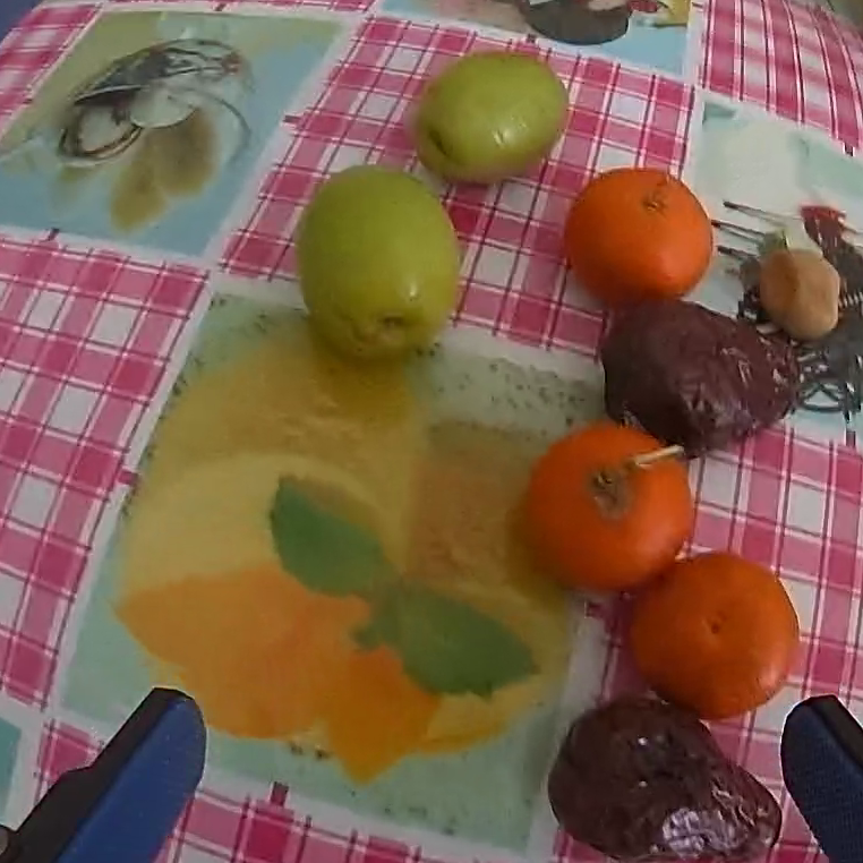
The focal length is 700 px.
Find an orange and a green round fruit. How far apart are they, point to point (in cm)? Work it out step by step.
Orange: pixel (711, 632), depth ≈ 12.9 cm
Green round fruit: pixel (377, 248), depth ≈ 14.2 cm
Offset across the image ≈ 10.5 cm
Depth offset = 14.2 − 12.9 = 1.3 cm
Total distance = √(offset across the image² + depth offset²) = √(10.5² + 1.3²) = 10.6 cm
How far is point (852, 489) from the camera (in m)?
0.17
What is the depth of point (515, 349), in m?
0.17
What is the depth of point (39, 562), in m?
0.14
